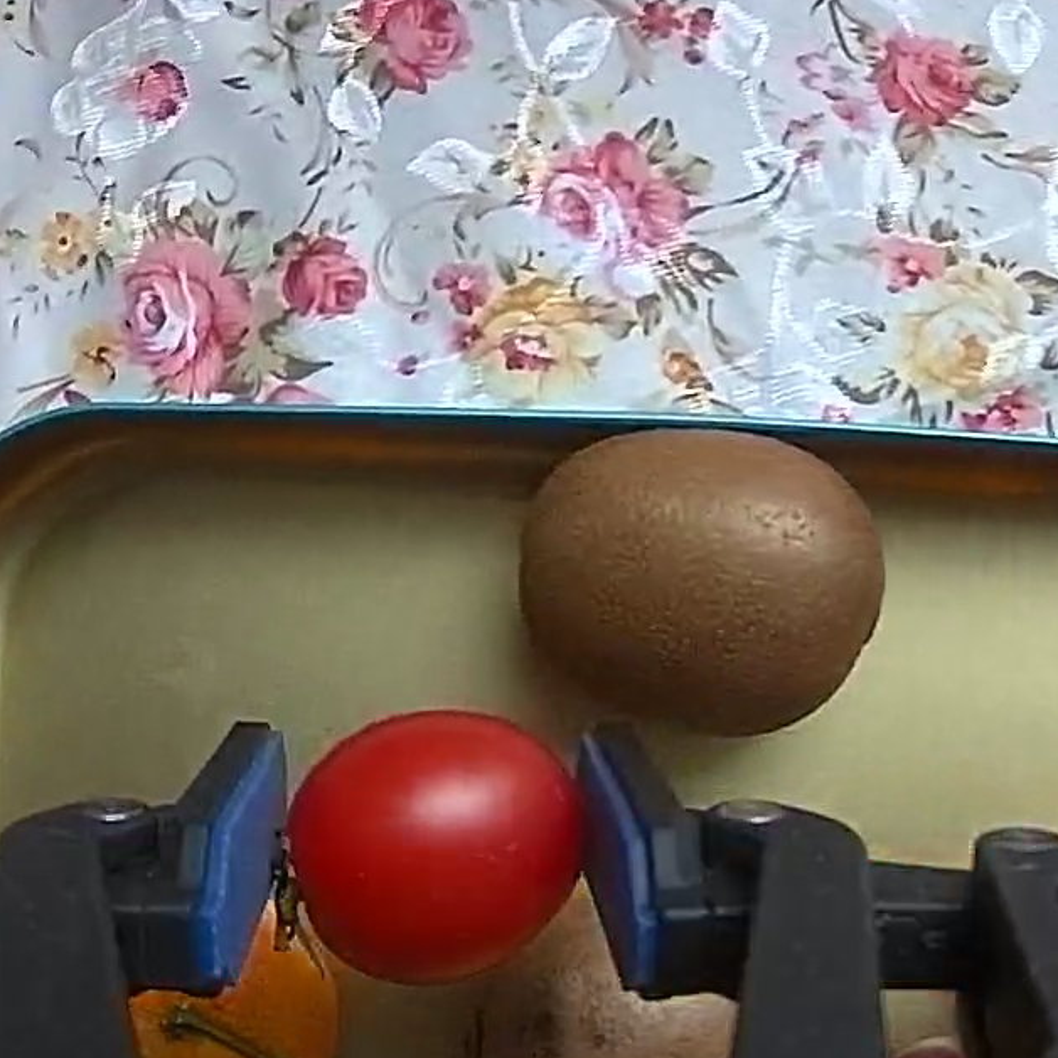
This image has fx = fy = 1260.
The brown kiwi width?
A. 10.2 centimetres
B. 5.8 centimetres
C. 3.3 centimetres
Answer: B. 5.8 centimetres
Please estimate how far the teal-rimmed gold tin seen at (160, 578) lies from the brown kiwi seen at (698, 578).
A. 22.7 centimetres
B. 49.2 centimetres
C. 4.8 centimetres
D. 10.4 centimetres
Answer: D. 10.4 centimetres
Find the distance between the red tomato and the camera.
A. 8.0 centimetres
B. 12.9 centimetres
Answer: B. 12.9 centimetres
which of the teal-rimmed gold tin and the brown kiwi does the camera see from farther away
A. the teal-rimmed gold tin
B. the brown kiwi
Answer: A. the teal-rimmed gold tin
